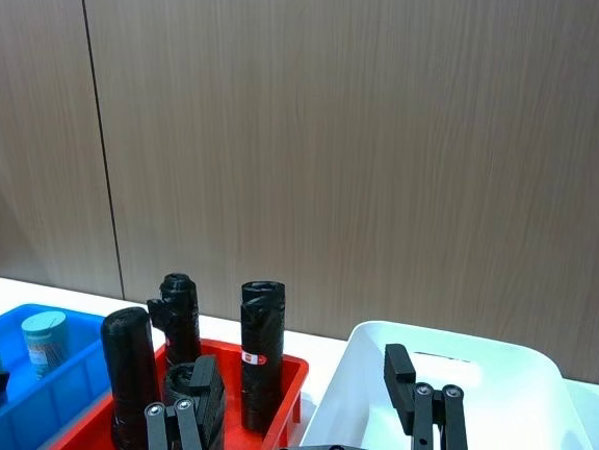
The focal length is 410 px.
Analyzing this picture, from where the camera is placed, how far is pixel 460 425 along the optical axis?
0.125m

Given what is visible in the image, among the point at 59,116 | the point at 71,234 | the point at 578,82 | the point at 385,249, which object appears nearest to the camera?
the point at 578,82

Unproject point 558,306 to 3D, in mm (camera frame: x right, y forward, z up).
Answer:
(333, 525, -105)

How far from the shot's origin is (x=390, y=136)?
1.731 ft

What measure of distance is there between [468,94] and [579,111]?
119mm

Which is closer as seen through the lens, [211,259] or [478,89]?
[478,89]

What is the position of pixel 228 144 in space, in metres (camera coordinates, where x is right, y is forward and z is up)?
(-0.104, 0.597, 0.117)

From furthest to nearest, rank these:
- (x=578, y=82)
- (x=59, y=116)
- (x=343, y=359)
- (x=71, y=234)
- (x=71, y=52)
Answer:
(x=71, y=234) > (x=59, y=116) > (x=71, y=52) > (x=578, y=82) > (x=343, y=359)

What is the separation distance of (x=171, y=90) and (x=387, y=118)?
0.315 m

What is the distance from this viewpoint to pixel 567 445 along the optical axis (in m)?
0.335

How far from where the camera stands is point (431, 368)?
44.9 centimetres

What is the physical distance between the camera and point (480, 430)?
17.36 inches

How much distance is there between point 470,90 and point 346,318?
1.159 feet

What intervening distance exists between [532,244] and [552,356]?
0.538 feet

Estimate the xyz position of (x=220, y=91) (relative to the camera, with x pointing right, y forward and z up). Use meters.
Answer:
(-0.111, 0.578, 0.188)

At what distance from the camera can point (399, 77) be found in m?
0.505

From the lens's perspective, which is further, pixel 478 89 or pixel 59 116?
pixel 59 116

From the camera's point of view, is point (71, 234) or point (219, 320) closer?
point (219, 320)

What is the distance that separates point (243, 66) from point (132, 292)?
0.438 metres

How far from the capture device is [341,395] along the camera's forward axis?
1.308ft

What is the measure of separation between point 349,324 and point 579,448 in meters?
0.339

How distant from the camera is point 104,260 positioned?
725 millimetres

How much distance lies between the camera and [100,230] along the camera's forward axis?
0.709 m
